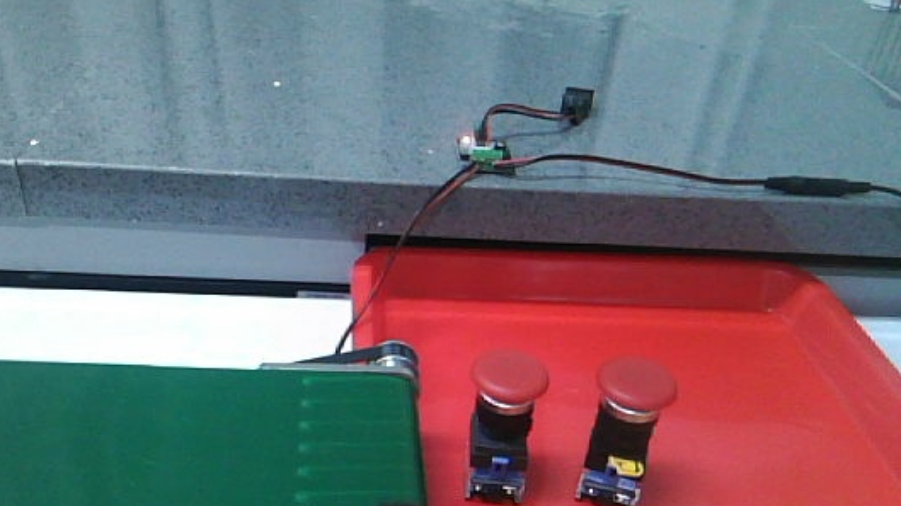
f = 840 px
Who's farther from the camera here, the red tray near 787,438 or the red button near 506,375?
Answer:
The red tray, I'd say.
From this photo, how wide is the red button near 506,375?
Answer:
The red button near 506,375: about 3.6 centimeters.
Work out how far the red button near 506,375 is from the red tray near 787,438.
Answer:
Approximately 20.8 centimeters.
